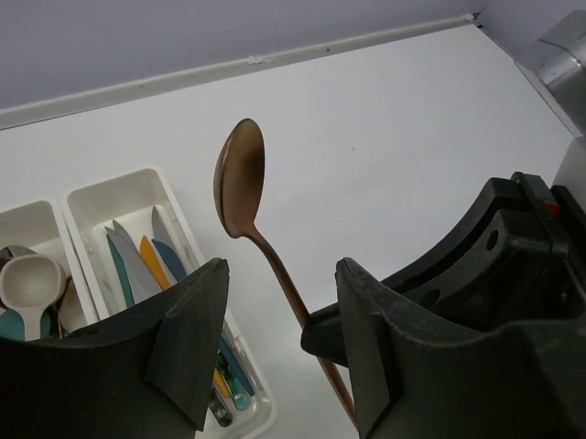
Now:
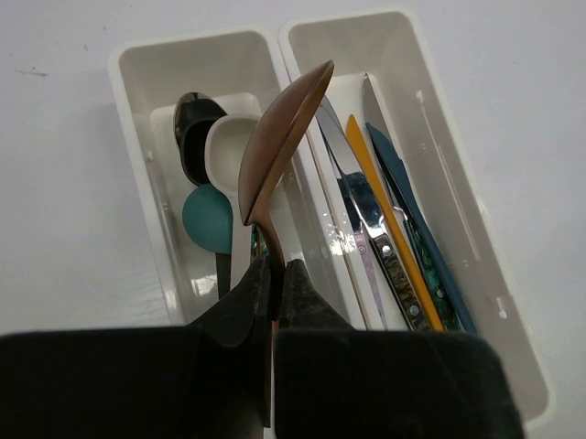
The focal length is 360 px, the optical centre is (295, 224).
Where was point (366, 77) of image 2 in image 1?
[154, 208]
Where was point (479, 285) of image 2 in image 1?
[229, 337]
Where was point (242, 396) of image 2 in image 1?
on the gripper
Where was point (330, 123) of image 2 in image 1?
[125, 246]
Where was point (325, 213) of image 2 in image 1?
[89, 309]
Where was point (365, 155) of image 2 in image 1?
[156, 264]
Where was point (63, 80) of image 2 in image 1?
out of view
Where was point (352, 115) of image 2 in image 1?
[144, 236]
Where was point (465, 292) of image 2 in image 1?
[230, 345]
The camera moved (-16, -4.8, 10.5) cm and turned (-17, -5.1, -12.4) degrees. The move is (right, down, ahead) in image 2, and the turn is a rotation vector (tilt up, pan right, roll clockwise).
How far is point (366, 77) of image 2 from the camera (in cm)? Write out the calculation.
In image 1: (154, 208)
Lens distortion: small
With the camera's turn undone = (154, 208) rotated by (17, 5.1, 12.4) degrees = (200, 71)
Parallax in x = 200 - 366 = -166 px
Pixels from centre = 200 - 295 = -95 px
Depth = (focal length * move right - pixels from centre * move ahead) / parallax = (360 * (-16) - (-95) * 10.5) / (-166) = (-5760 - (-997.5)) / (-166) = -4762.5 / (-166) = 28.7 cm
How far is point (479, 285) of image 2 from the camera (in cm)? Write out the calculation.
In image 1: (229, 337)
Lens distortion: small
With the camera's turn undone = (229, 337) rotated by (17, 5.1, 12.4) degrees = (253, 214)
Parallax in x = 253 - 479 = -226 px
Pixels from centre = 253 - 295 = -42 px
Depth = (focal length * move right - pixels from centre * move ahead) / parallax = (360 * (-16) - (-42) * 10.5) / (-226) = (-5760 - (-441)) / (-226) = -5319 / (-226) = 23.5 cm
